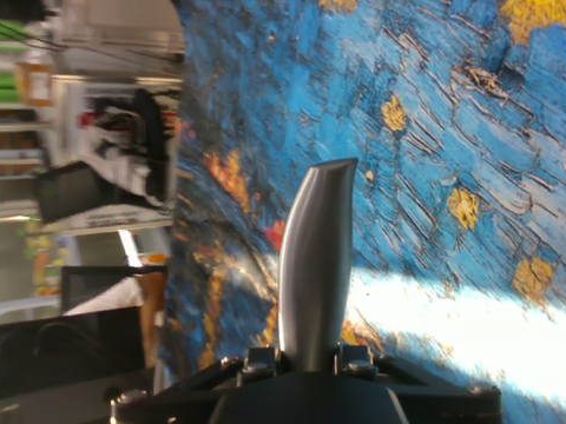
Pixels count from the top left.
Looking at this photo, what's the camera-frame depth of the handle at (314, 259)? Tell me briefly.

I'd say 0.15 metres.

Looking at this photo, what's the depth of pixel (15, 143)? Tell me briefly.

I'd say 4.31 metres.

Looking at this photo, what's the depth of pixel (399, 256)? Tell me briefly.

I'd say 0.34 metres.

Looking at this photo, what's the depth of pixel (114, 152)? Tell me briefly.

I'd say 2.71 metres.

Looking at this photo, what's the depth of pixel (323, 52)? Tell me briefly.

I'd say 0.40 metres.

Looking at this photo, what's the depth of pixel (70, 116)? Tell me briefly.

I'd say 2.86 metres.

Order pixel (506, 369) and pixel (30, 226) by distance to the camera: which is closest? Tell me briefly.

Pixel (506, 369), it seems.

